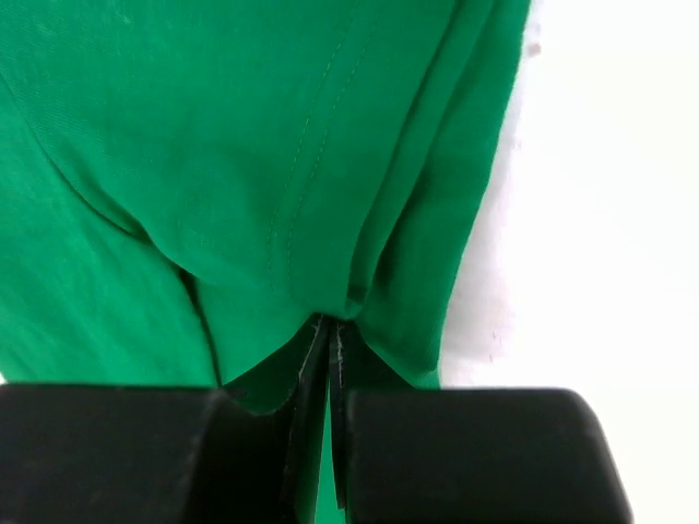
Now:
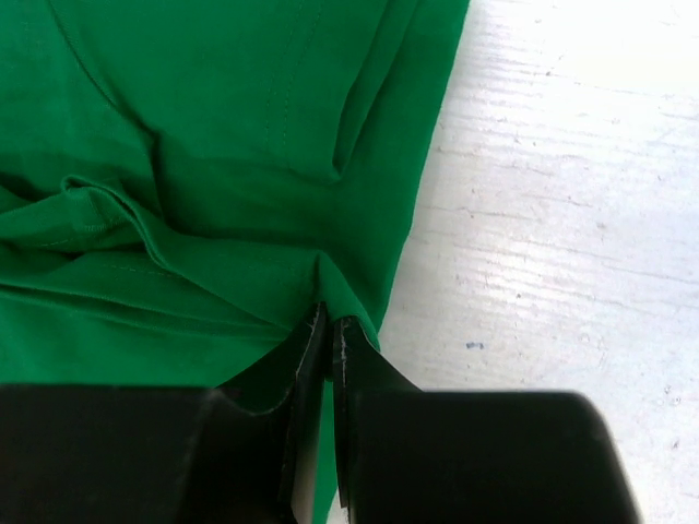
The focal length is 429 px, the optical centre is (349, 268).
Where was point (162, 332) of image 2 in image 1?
hidden
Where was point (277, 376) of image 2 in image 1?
on the gripper
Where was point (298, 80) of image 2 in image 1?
[305, 223]
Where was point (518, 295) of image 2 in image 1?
hidden
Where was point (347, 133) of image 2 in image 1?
[357, 276]
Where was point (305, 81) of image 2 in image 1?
[312, 225]
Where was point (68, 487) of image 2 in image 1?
on the gripper
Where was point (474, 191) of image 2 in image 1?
[495, 337]
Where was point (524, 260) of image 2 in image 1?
hidden
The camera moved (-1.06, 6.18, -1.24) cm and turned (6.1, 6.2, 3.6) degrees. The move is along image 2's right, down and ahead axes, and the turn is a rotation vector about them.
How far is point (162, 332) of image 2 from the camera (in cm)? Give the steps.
Match in image 1: hidden, so can't triangulate
Depth ≈ 16.5 cm
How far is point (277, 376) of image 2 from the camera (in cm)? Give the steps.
Match in image 1: it moves with the camera, so can't triangulate
Depth ≈ 8.7 cm
